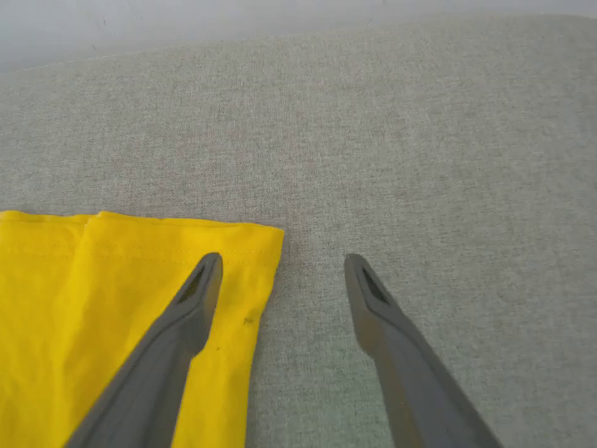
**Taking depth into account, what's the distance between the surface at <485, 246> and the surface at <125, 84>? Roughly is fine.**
23 centimeters.

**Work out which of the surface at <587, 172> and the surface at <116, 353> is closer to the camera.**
The surface at <116, 353>.

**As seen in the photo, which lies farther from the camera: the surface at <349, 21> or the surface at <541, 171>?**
The surface at <349, 21>.

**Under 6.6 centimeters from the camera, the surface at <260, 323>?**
No.

